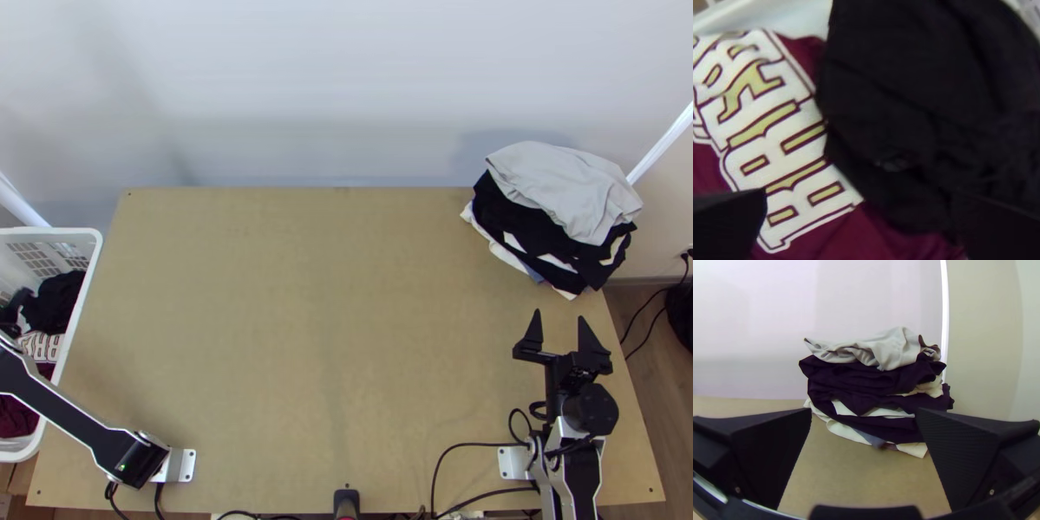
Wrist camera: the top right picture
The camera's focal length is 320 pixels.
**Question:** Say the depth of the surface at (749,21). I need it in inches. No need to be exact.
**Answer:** 9

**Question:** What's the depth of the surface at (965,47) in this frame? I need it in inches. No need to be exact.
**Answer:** 8

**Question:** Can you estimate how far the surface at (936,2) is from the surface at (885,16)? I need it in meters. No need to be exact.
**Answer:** 0.04

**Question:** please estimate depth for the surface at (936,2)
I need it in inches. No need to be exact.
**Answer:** 8

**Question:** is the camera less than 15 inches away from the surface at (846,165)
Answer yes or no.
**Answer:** Yes.

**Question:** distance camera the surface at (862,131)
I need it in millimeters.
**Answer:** 191

